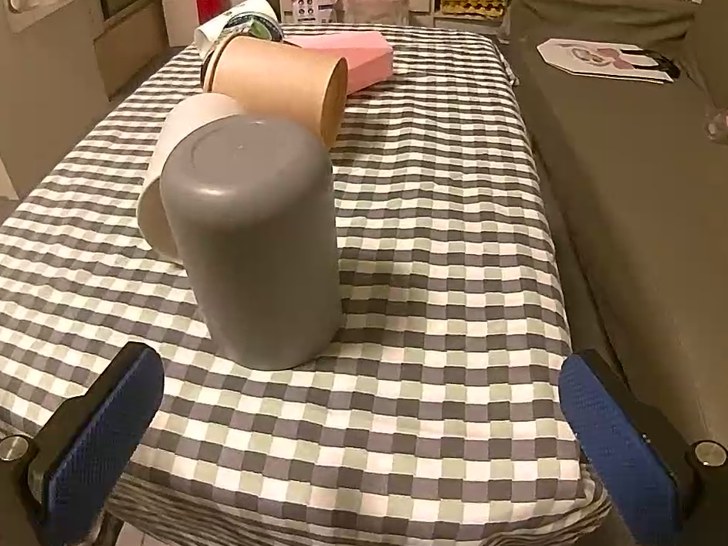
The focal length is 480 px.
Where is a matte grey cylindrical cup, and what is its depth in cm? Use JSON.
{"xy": [256, 249], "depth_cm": 16.7}
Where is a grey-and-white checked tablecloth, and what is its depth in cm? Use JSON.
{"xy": [441, 187], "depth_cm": 32.2}
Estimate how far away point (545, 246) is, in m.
0.279
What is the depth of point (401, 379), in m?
0.209
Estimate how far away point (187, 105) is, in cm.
28.9
